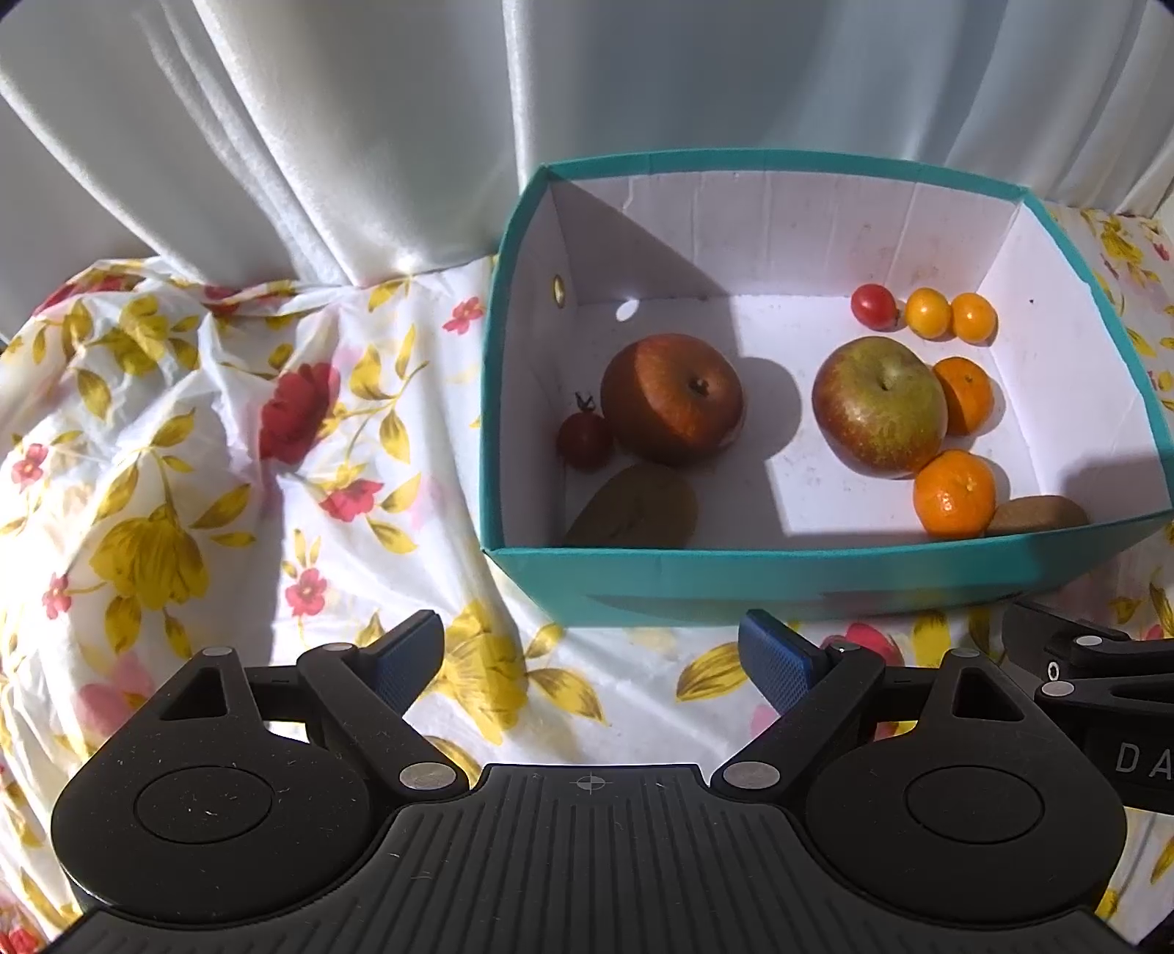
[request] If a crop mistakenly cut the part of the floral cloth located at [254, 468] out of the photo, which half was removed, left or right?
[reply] left
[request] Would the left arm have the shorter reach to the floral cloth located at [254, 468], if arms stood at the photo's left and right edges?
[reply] yes
